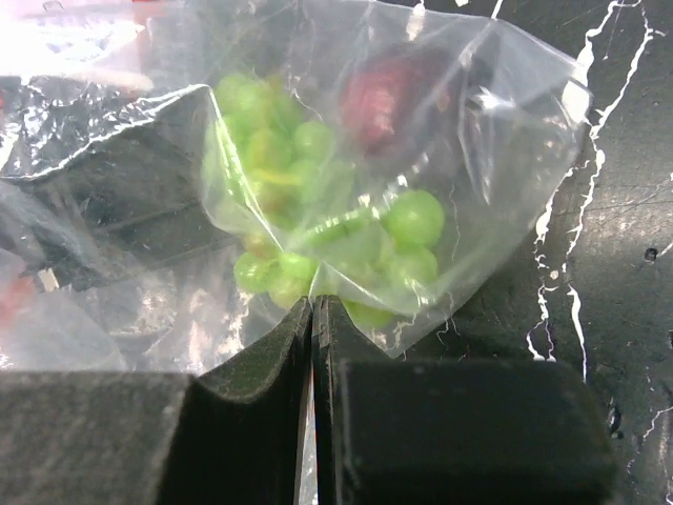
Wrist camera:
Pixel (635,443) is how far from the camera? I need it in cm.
12.8

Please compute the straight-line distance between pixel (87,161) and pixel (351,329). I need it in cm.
14.3

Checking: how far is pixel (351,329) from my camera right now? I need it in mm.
108

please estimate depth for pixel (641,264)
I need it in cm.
12.8

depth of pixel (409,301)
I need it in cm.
17.2

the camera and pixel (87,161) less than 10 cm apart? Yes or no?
no

